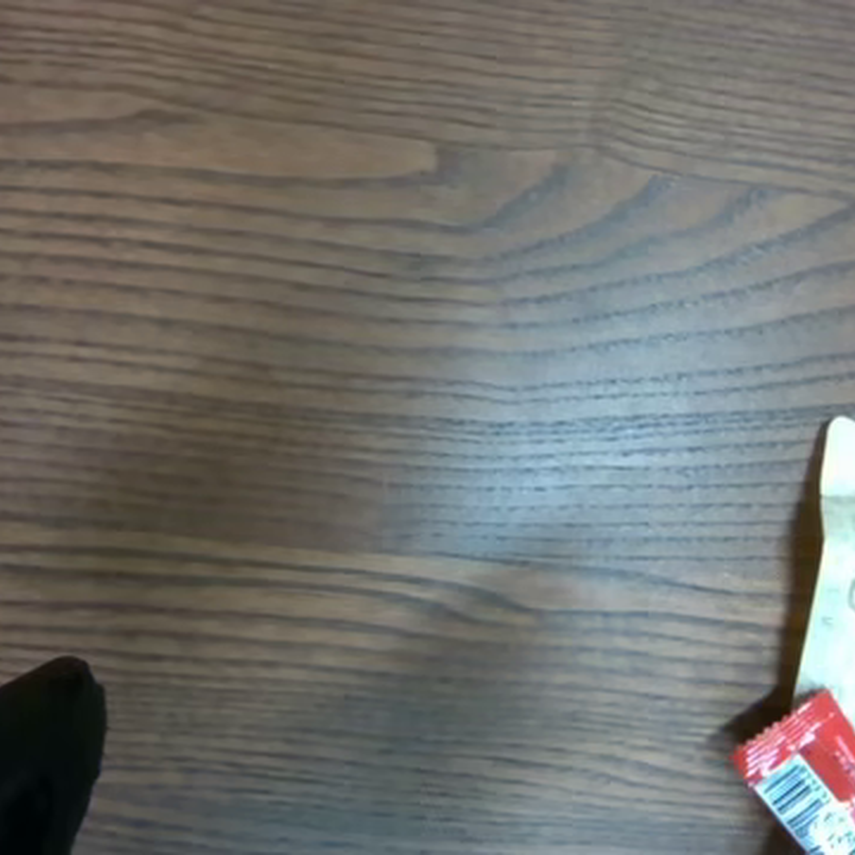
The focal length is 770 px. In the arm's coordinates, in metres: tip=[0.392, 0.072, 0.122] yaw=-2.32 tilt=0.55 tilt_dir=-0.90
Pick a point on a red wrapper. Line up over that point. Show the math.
Red wrapper: at (811, 773)
Where the gripper would land: (452, 583)
Offset right in the image ≈ 0.098 m
Offset up in the image ≈ -0.050 m
Image right, in the arm's axes = (cos(yaw), sin(yaw)) = (cos(-2.32), sin(-2.32)) = (-0.681, -0.732)
Image up, in the arm's axes = (-sin(yaw), cos(yaw)) = (0.732, -0.681)
Move = offset right × image right + offset up × image up = 0.098 × (-0.681, -0.732) + (-0.050) × (0.732, -0.681) = (-0.103, -0.038) m
Target = tip + move = (0.392, 0.072) + (-0.103, -0.038) = (0.289, 0.034) m
Length of the move = √((-0.103)² + (-0.038)²) = 0.110 m
Lined up to begin with (within 0.02 m)? 0.110 ≥ 0.02, so no
